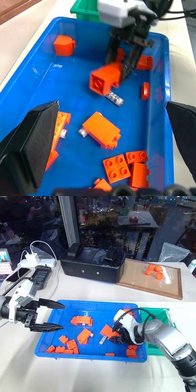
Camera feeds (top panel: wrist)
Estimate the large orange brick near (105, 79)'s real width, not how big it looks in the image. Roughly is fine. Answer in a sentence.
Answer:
A gripper closing on the large orange brick near (105, 79) needs an opening of about 2 inches.
